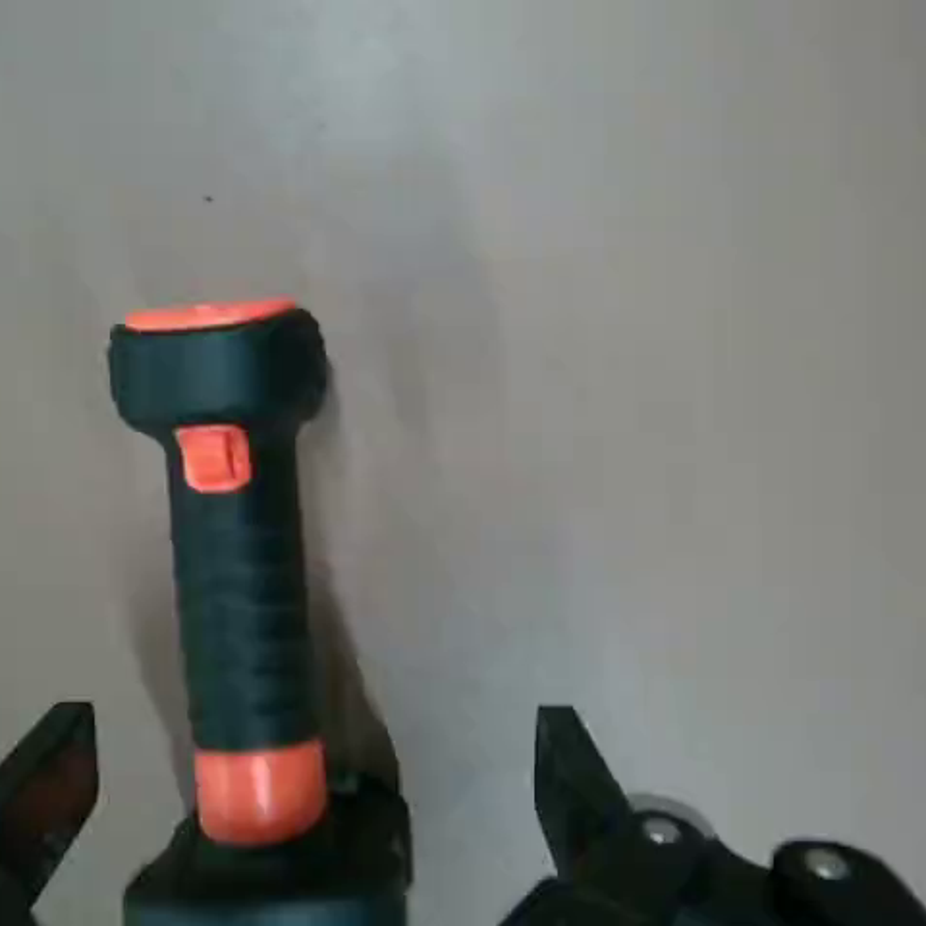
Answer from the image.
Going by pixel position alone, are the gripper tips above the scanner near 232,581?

no

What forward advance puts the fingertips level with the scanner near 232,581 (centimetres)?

2.0 centimetres

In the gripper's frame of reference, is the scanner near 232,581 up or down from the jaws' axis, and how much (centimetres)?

up by 2.3 centimetres

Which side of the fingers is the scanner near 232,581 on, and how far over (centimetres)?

left by 2.2 centimetres

